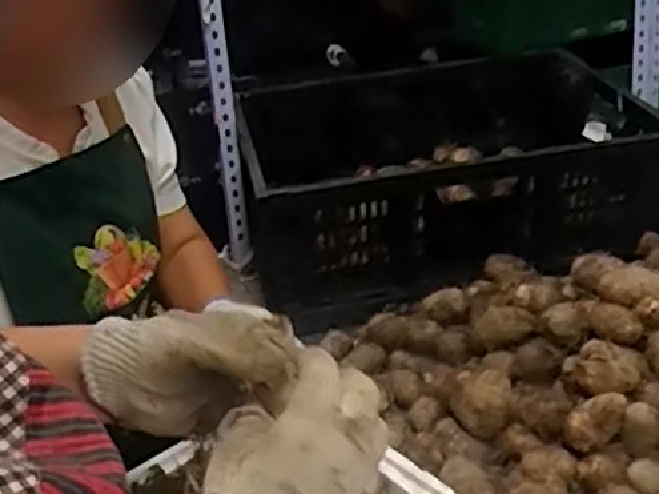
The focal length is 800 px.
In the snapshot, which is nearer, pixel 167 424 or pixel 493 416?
pixel 167 424

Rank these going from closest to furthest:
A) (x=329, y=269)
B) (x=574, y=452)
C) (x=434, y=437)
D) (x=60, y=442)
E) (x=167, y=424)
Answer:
1. (x=60, y=442)
2. (x=167, y=424)
3. (x=574, y=452)
4. (x=434, y=437)
5. (x=329, y=269)

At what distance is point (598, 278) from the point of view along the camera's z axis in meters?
0.881

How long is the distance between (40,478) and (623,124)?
1.179 metres

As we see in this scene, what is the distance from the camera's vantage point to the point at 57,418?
429 mm

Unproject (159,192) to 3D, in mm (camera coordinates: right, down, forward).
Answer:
(-216, -69, 1021)

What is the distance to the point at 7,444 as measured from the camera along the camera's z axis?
413 mm

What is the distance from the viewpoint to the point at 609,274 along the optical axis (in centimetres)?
87.3

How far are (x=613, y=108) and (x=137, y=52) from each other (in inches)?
31.72

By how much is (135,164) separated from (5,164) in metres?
0.159

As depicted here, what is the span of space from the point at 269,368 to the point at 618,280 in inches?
20.06

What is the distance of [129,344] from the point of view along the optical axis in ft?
1.757

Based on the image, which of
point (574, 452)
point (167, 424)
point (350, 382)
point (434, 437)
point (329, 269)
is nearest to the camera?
point (350, 382)

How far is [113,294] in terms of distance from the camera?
35.29 inches

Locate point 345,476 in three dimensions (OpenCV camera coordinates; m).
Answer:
(0.009, 0.123, 0.434)

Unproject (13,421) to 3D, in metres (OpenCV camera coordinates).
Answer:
(-0.163, 0.090, 0.416)

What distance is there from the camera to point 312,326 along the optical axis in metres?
1.197

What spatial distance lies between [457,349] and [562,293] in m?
0.145

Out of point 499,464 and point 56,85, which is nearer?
point 499,464

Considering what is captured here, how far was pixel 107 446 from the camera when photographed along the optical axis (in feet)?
1.394

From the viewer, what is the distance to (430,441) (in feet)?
2.907

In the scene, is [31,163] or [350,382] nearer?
[350,382]

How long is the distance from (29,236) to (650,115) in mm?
933
